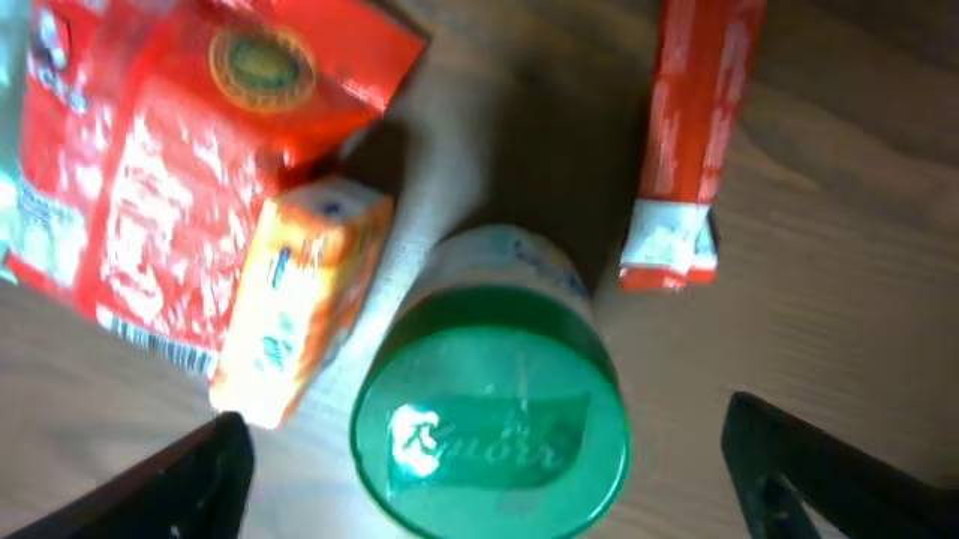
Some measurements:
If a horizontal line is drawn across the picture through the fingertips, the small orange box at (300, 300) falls above it.
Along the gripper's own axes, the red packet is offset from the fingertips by 9.0 centimetres to the left, 3.9 centimetres up and 7.2 centimetres forward.
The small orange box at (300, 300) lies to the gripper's left.
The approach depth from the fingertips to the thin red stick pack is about 8.5 centimetres.
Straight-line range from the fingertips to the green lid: 0.7 centimetres.
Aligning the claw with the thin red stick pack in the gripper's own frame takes 6.8 centimetres to the right and 4.5 centimetres up.
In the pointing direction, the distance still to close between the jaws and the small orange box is 5.1 centimetres.
